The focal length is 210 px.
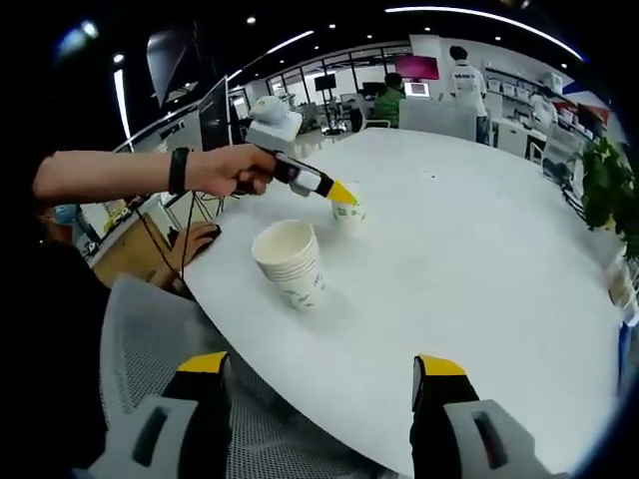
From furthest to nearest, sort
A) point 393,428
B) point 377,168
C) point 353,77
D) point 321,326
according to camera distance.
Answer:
point 353,77, point 377,168, point 321,326, point 393,428

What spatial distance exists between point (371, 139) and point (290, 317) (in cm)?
89.2

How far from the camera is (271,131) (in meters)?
0.235

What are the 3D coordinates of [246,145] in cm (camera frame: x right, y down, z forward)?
(-10.1, -14.9, 24.3)

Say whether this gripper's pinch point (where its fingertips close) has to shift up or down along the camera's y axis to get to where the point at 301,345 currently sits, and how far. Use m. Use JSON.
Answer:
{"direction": "down", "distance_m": 0.061}

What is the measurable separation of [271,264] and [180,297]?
25.2 cm

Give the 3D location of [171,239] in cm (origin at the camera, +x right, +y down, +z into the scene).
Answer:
(-153.8, -16.7, 175.4)

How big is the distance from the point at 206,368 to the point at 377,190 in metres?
0.505

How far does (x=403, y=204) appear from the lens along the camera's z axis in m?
0.428

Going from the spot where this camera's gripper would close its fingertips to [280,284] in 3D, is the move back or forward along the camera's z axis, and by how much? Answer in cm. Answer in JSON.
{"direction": "forward", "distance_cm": 11.3}

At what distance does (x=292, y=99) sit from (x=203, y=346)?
5767mm

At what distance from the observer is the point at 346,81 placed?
3567mm

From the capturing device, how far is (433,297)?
0.256m

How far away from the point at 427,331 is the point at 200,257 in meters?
0.487

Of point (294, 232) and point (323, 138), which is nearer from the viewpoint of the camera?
point (294, 232)

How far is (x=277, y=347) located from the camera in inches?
10.04

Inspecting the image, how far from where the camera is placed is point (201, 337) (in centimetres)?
28.5

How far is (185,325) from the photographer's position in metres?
0.278

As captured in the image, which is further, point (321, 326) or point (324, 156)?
point (324, 156)

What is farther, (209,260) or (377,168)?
(377,168)

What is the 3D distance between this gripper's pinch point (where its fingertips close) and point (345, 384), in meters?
0.121

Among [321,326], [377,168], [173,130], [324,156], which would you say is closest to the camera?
[321,326]

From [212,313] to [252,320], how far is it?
86 millimetres

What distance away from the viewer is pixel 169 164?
0.198 meters

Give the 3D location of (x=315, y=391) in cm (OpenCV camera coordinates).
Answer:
(-0.7, 15.7, 20.4)

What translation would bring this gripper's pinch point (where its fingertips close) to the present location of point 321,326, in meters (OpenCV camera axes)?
(-0.010, 0.040, 0.139)

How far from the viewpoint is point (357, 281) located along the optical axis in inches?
12.09
